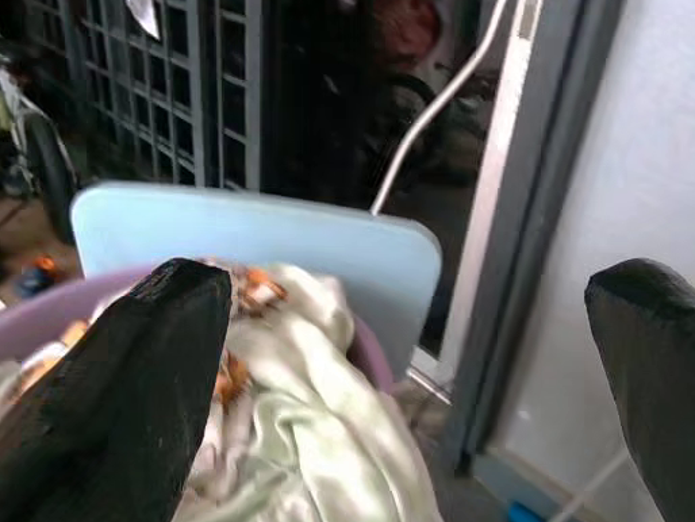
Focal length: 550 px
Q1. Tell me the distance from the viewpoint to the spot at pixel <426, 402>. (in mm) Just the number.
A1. 1245

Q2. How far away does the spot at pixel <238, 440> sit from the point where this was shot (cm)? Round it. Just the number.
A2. 33

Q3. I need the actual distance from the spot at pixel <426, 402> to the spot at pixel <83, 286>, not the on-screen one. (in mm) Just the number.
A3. 911

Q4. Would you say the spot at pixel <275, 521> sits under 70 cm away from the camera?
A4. Yes.

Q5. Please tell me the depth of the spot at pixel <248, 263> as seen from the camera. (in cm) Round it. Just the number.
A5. 55

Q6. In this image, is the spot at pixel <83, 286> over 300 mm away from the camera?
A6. Yes.

